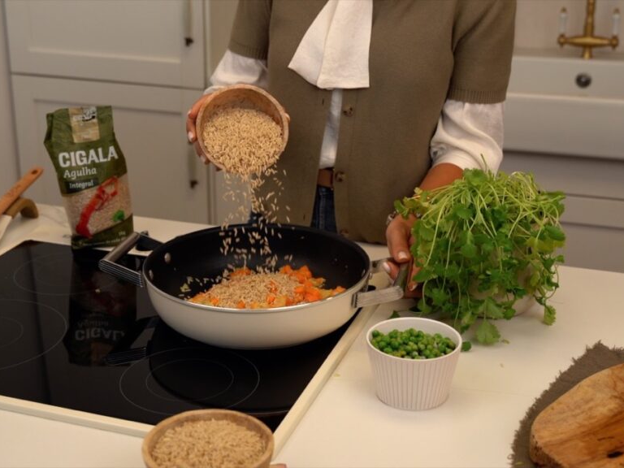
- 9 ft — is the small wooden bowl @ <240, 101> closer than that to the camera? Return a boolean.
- true
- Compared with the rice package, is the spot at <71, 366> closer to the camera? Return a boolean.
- true
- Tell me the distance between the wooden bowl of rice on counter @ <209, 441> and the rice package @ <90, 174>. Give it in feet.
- 2.2 ft
